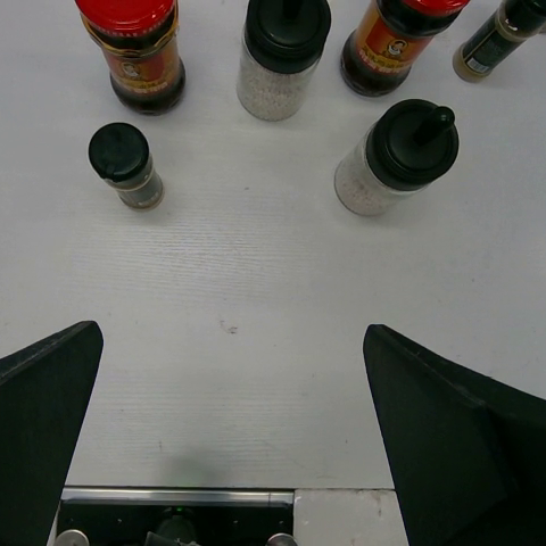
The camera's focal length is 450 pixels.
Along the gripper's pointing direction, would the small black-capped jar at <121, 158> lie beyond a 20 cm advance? No
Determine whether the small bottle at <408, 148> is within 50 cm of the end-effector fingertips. Yes
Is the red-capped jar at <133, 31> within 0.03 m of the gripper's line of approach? No
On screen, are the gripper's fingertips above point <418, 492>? Yes.
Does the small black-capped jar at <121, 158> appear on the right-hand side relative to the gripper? No
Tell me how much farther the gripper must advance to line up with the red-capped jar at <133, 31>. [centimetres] 21 cm.
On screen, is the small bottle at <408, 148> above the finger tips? Yes.
